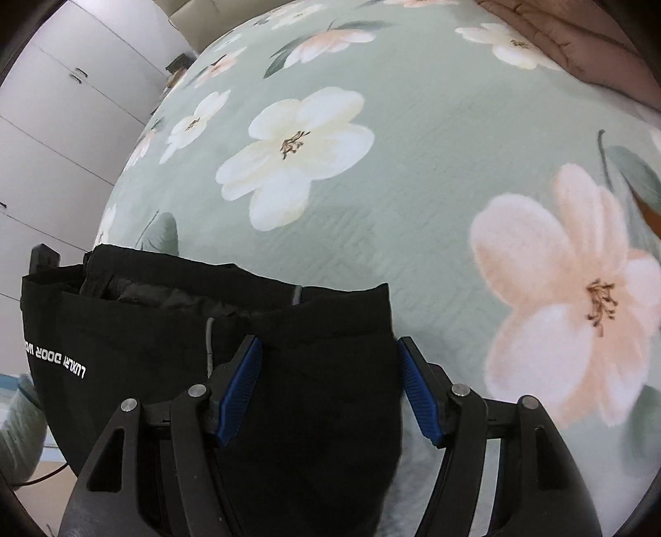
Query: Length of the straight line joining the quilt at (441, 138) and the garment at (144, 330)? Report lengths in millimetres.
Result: I get 281 millimeters.
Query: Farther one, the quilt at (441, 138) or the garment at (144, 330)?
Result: That would be the quilt.
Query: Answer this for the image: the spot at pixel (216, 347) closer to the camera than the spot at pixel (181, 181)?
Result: Yes
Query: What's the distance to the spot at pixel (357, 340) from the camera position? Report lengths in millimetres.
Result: Estimated at 133 millimeters.
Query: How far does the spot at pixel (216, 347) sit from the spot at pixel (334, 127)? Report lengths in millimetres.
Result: My estimate is 227 millimeters.
